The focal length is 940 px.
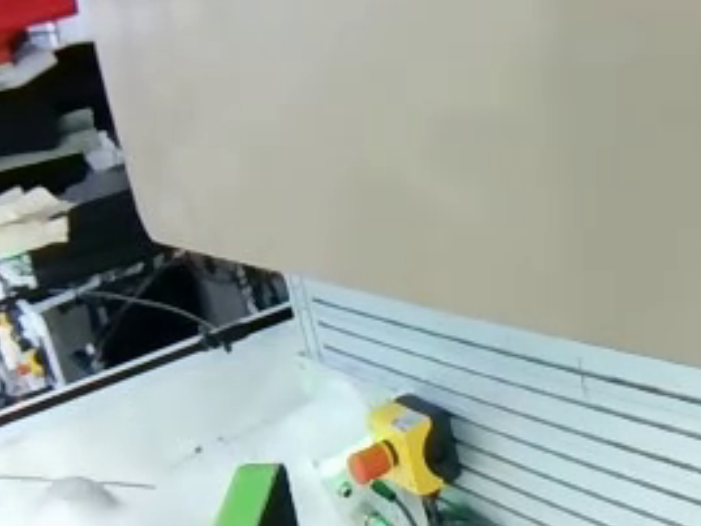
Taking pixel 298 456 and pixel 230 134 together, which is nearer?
pixel 230 134

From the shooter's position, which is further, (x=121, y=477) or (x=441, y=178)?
(x=121, y=477)

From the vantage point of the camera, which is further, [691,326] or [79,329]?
[79,329]

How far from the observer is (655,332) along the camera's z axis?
0.457 m

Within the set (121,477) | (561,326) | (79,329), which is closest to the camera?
(561,326)

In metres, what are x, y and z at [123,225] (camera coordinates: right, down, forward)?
(-0.672, -0.104, 2.747)

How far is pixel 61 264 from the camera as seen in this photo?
2.744 meters

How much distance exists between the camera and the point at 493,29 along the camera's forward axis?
19.12 inches

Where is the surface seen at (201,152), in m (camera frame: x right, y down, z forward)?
(-0.144, -0.104, 0.902)

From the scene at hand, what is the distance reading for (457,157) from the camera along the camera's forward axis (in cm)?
55.1

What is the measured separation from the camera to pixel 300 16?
65.9cm

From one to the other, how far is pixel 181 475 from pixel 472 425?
331mm

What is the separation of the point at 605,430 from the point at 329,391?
0.425 metres

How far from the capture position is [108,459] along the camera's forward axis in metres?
1.273

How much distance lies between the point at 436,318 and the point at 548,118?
1.493 feet

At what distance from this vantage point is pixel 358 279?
2.343ft

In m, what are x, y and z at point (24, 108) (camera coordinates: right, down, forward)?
(-0.750, -0.336, 2.057)

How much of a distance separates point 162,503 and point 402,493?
10.29 inches

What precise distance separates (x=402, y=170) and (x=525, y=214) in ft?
0.379

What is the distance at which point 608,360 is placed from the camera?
0.710 meters

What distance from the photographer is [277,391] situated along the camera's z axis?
4.480 ft

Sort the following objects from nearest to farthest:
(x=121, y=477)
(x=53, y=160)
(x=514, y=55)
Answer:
(x=514, y=55), (x=121, y=477), (x=53, y=160)

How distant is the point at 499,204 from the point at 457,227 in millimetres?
48
